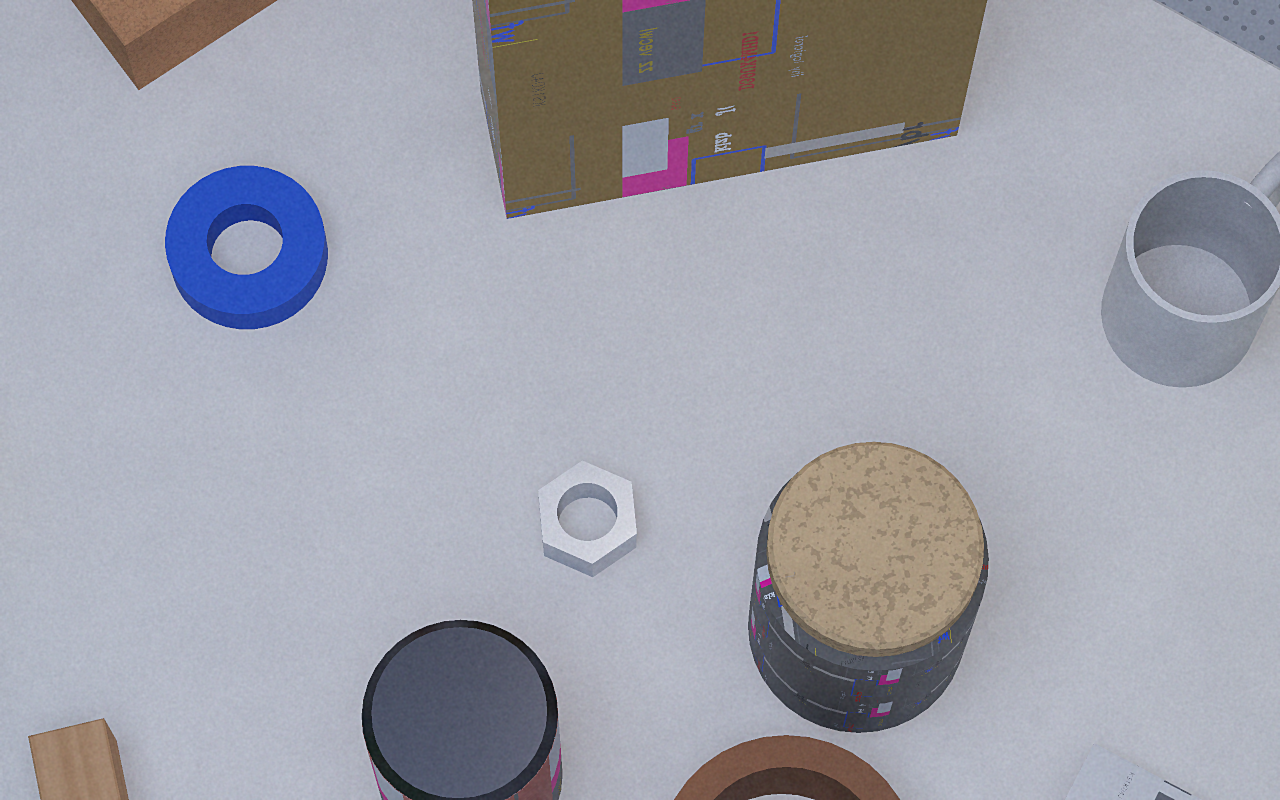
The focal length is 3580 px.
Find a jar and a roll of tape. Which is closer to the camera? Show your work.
Jar: pixel (866, 586), depth ≈ 134.5 cm
Roll of tape: pixel (228, 208), depth ≈ 150.9 cm
Depths: 134.5 < 150.9
Answer: jar
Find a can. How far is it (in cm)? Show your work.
Location: (462, 717)
Endpoints: (362, 710), (557, 710)
Size in the image = 557 − 362 = 195 px
Actual size ≈ 7.3 cm
Distance from the camera = focal length × actual size / size in the image = 3580 × 7.3 / 195 = 134.0 cm
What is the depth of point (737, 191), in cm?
153.2
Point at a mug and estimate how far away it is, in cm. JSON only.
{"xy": [1196, 270], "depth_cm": 151.7}
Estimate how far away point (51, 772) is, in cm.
140.9
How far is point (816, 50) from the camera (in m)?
1.425
